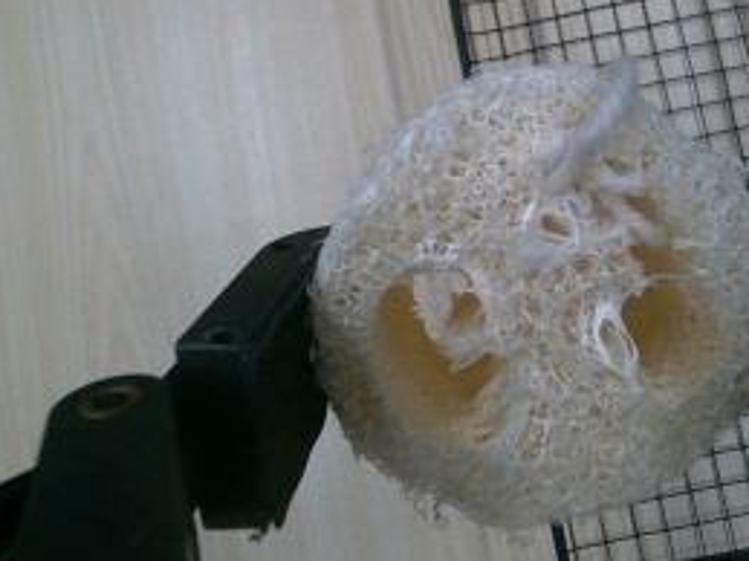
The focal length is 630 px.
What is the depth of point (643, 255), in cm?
7.6
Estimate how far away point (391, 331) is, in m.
0.08
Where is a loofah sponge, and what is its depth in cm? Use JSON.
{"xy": [550, 302], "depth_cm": 7.3}
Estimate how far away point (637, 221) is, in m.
0.07
